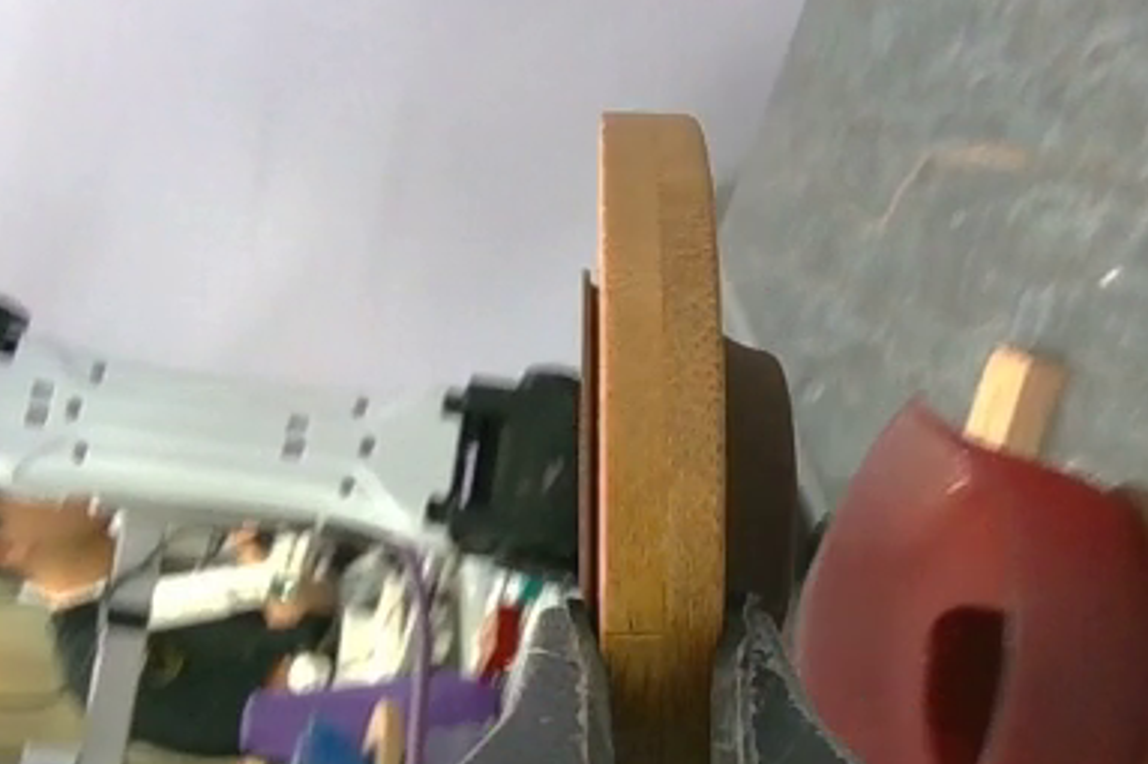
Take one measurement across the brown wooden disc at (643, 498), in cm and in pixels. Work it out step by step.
Physical size ≈ 1.2 cm
Opposite edges: (594, 498), (723, 498)
Size in pixels = 723 - 594 = 129 px
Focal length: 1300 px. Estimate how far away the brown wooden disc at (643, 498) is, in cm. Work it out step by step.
Distance from the camera = focal length · physical size / size in pixels = 1300 · 1.2 / 129 = 12.1 cm
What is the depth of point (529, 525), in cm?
53.5
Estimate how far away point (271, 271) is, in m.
0.83
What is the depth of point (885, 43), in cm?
58.5
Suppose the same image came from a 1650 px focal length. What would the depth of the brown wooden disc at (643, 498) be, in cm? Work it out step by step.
Distance from the camera = focal length · physical size / size in pixels = 1650 · 1.2 / 129 = 15.3 cm
